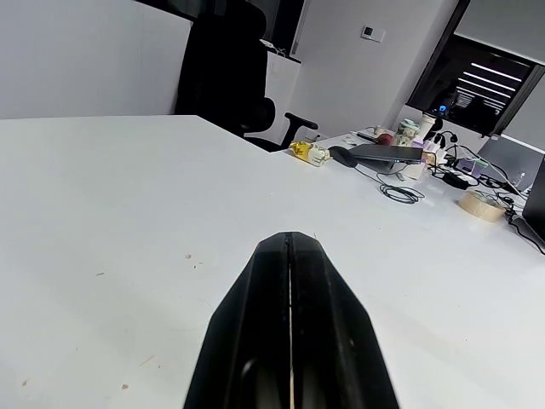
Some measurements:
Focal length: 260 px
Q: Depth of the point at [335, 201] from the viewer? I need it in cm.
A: 50.8
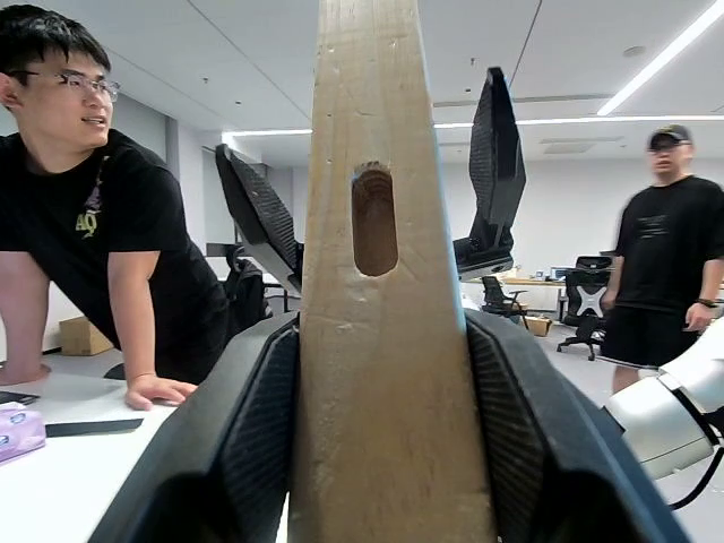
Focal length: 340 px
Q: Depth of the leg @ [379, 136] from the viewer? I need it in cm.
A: 9.6
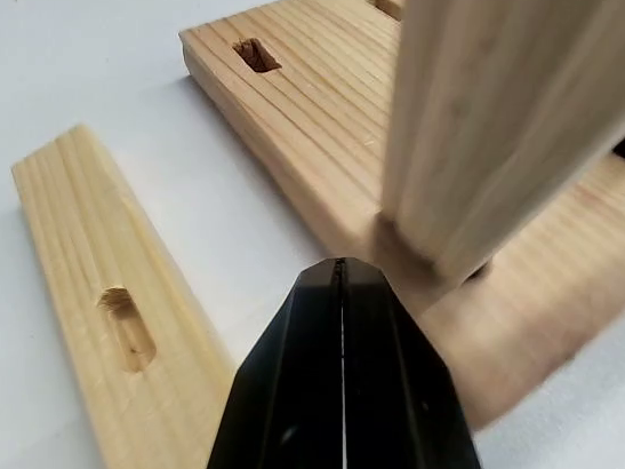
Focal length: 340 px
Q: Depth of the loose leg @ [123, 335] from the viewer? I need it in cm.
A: 11.1
